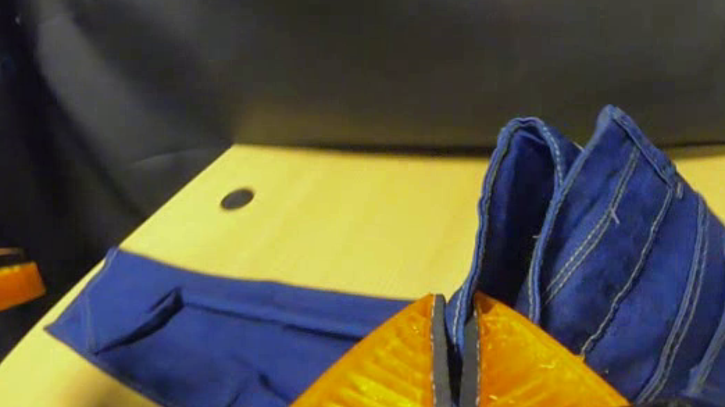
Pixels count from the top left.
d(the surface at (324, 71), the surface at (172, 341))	15.0 in
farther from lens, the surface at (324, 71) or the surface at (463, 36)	the surface at (324, 71)
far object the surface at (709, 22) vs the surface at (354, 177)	the surface at (354, 177)
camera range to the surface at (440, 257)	16.2 in
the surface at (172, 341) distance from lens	15.5 in
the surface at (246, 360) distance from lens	14.1 in
